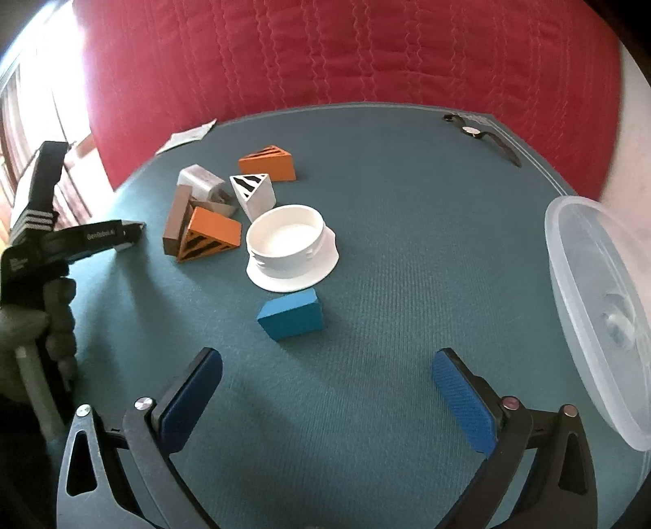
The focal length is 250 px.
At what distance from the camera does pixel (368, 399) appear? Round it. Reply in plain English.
Looks like 0.11 m.
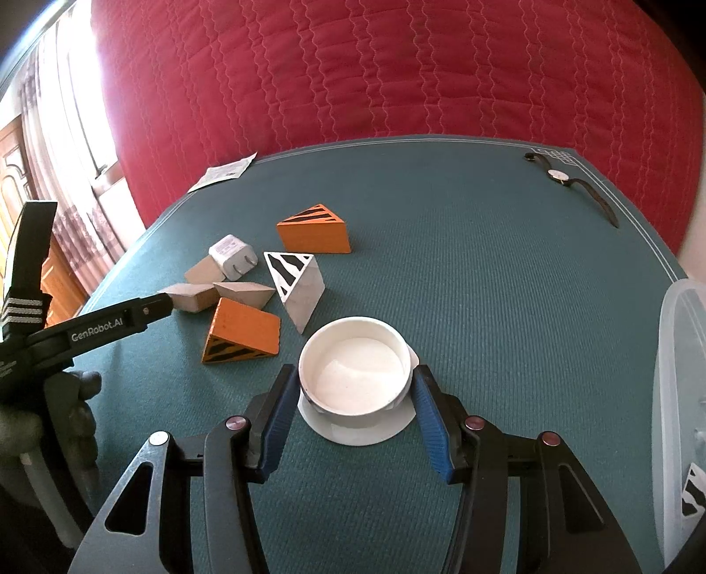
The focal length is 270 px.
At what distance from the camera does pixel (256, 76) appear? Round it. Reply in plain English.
Looks like 0.38 m.
